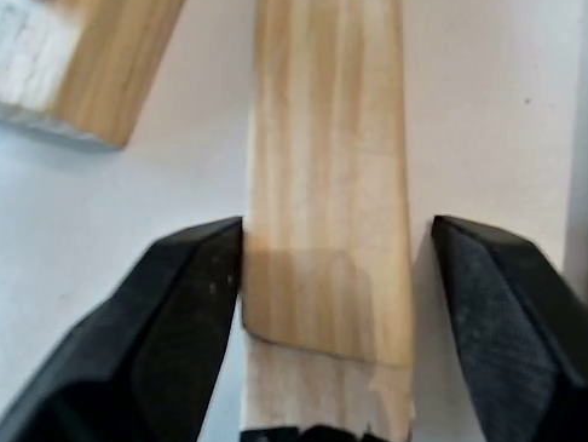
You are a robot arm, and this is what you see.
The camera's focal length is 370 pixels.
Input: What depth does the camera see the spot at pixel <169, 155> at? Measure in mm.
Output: 115 millimeters.
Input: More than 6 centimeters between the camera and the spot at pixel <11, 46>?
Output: Yes.
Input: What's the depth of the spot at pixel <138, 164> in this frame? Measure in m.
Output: 0.116 meters.
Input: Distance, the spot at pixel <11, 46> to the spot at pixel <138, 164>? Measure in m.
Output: 0.041 meters.
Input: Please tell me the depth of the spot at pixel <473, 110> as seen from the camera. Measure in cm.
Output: 9.9 centimeters.
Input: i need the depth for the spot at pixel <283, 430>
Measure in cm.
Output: 8.0 centimeters.
